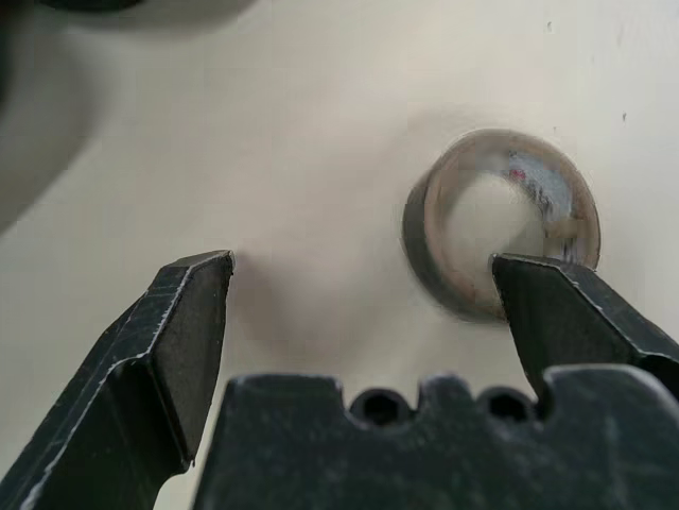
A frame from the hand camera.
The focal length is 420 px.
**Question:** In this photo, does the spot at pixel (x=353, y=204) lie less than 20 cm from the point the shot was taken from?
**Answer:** yes

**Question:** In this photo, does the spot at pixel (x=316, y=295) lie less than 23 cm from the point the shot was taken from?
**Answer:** yes

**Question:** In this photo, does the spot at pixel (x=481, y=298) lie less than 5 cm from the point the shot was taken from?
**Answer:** no

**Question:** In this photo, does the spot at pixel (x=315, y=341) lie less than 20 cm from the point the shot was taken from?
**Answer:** yes

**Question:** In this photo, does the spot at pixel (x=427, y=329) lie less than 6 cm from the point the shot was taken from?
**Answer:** no

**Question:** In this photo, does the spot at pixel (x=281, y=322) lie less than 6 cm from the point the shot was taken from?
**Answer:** no

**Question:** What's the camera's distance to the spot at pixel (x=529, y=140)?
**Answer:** 11.2 cm

